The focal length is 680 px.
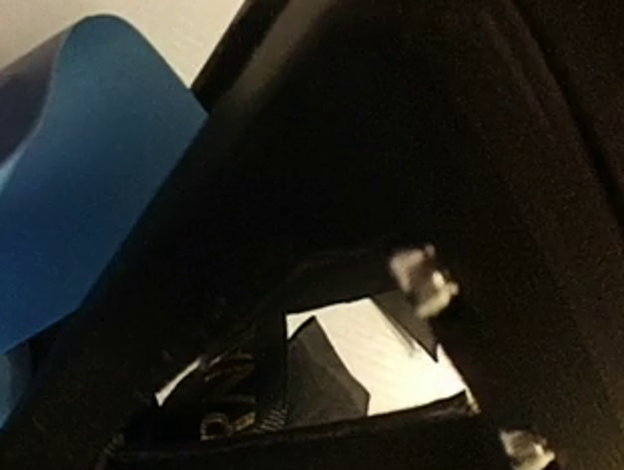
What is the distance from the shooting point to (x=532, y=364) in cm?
5.0

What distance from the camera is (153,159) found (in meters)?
0.093

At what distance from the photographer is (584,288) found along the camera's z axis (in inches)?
1.72

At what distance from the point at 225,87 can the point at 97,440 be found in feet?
0.189

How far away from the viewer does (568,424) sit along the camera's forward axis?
2.04 inches

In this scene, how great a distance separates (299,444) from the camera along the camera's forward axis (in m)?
0.076

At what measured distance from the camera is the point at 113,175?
8.9 centimetres

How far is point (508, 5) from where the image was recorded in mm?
35

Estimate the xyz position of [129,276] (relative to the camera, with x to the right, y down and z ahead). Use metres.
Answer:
(-0.016, 0.004, 0.058)

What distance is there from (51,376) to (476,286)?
0.045m

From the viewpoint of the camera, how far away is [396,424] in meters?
0.074

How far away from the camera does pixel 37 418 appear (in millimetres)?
73

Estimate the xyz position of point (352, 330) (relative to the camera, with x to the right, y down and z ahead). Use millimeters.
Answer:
(14, 33, 233)

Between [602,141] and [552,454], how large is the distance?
3.0 centimetres

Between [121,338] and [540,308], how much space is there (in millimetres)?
37

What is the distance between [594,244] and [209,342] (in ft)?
0.107

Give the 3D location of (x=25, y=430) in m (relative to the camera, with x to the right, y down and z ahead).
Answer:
(-0.034, 0.024, 0.075)
